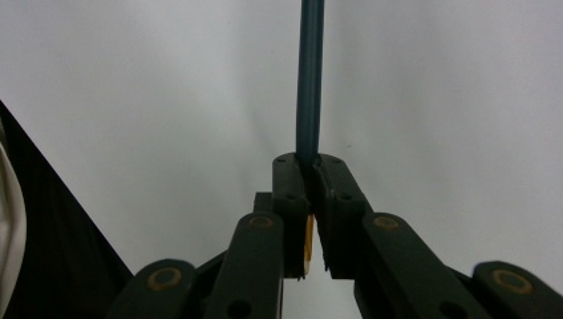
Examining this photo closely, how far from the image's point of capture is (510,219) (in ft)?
0.492

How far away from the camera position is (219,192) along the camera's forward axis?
0.477 ft

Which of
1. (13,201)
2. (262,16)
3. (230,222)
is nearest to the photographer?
(262,16)

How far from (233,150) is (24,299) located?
11.06 inches

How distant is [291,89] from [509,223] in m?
0.134

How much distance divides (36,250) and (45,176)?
72 millimetres

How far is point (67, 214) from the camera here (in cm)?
24.9

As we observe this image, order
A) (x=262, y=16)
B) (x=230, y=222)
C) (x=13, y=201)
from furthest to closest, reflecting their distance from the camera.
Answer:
(x=13, y=201)
(x=230, y=222)
(x=262, y=16)

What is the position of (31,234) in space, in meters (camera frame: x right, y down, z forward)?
(-0.220, 0.067, 0.252)

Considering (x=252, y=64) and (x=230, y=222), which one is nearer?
(x=252, y=64)

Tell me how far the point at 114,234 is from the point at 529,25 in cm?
22.1

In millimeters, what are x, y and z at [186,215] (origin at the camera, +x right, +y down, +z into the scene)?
(-49, 29, 149)

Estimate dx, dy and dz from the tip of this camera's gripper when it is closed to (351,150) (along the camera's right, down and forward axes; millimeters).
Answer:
(25, -10, 27)

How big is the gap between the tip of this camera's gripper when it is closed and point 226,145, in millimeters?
46

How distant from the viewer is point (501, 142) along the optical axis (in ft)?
0.457

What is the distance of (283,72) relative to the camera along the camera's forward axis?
0.428 feet

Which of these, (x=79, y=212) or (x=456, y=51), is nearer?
(x=456, y=51)

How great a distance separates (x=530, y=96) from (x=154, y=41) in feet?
0.570

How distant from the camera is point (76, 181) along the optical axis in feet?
0.473

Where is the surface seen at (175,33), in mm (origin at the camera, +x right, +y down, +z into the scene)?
(-46, -55, 126)

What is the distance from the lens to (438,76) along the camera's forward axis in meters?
0.131

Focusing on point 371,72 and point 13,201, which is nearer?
point 371,72

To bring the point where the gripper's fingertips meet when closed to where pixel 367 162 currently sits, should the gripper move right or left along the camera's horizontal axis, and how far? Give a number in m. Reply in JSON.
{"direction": "right", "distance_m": 0.033}

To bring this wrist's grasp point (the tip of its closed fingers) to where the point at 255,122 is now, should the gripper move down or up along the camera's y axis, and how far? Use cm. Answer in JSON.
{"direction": "up", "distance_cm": 2.4}

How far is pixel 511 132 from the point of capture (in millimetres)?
138

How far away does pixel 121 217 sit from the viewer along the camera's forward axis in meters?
0.149

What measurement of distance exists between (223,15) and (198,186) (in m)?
0.080
